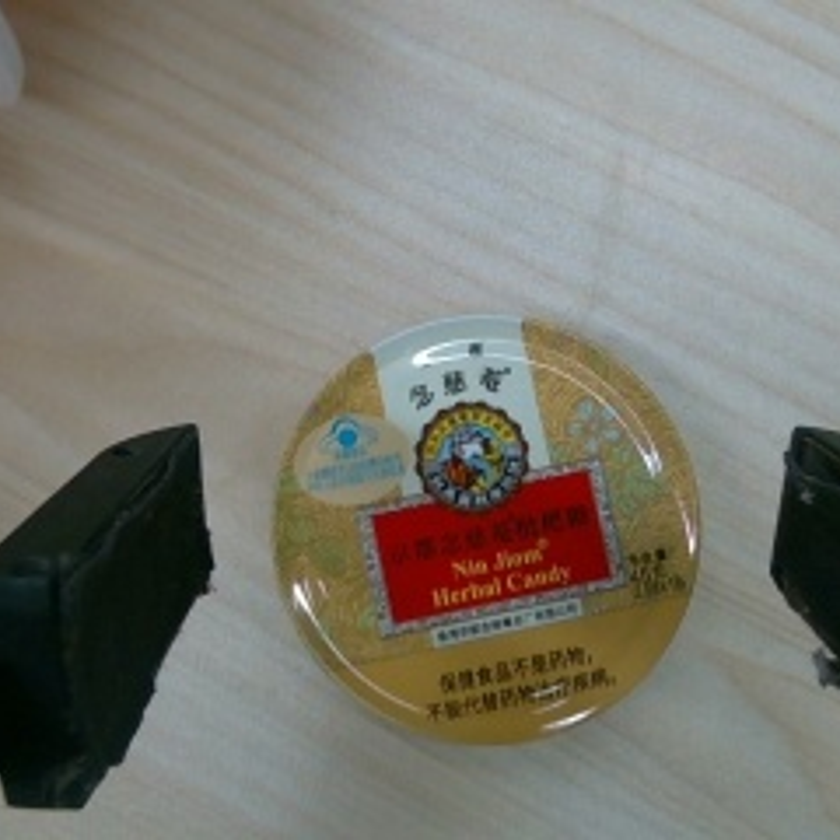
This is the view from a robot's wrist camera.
### How broad is the round candy tin? Measure in mm. Answer in a sentence.
It measures about 69 mm.

### Report the depth value at the round candy tin. Measure in mm. Tell me briefly.
Roughly 123 mm.

